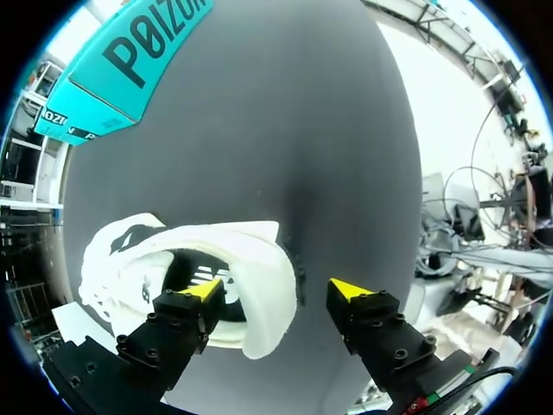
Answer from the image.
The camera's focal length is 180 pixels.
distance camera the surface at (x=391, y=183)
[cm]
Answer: 18 centimeters
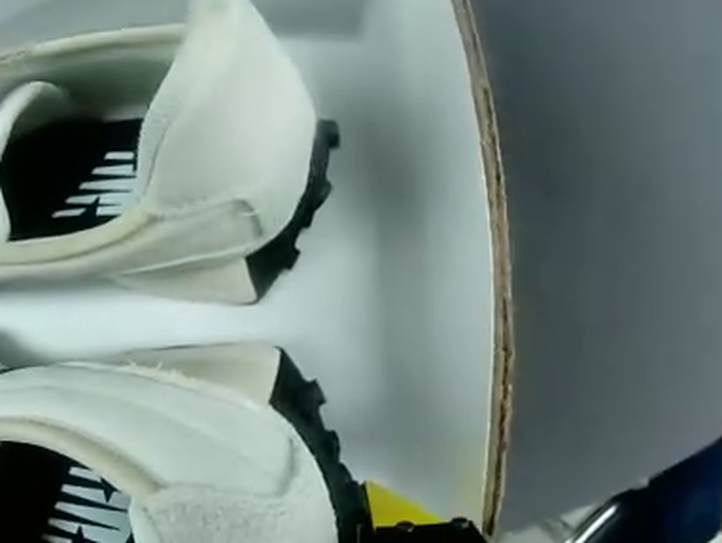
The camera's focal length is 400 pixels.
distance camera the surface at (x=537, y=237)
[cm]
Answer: 21 centimeters
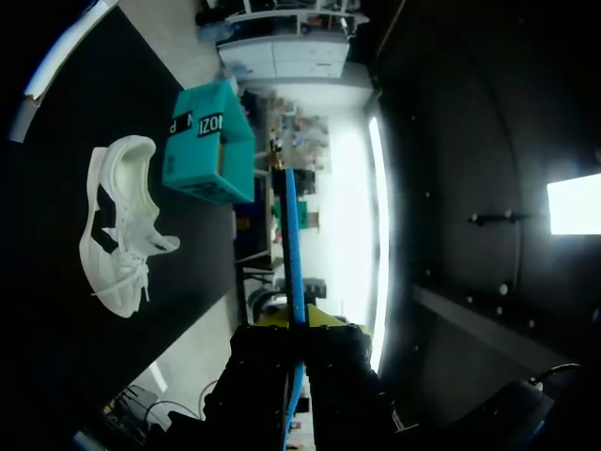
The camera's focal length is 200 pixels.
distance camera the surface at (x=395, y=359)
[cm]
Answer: 301 centimeters
